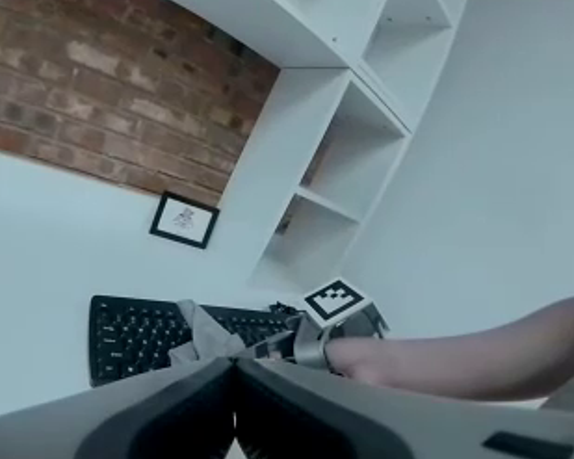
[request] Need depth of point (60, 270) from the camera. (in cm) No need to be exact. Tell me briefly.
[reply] The z-distance from the camera to point (60, 270) is 34 cm.
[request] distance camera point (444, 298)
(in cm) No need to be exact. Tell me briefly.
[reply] Point (444, 298) appears at a camera distance of 80 cm.
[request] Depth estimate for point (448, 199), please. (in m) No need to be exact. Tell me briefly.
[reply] Point (448, 199) has a depth from the camera of 0.84 m.
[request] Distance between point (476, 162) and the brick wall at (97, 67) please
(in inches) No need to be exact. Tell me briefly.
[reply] The vector from point (476, 162) to the brick wall at (97, 67) has a length of 42 in.
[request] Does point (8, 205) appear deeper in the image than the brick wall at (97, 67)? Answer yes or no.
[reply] No.
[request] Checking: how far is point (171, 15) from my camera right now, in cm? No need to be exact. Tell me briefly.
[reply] From where the picture was taken, point (171, 15) is about 51 cm away.
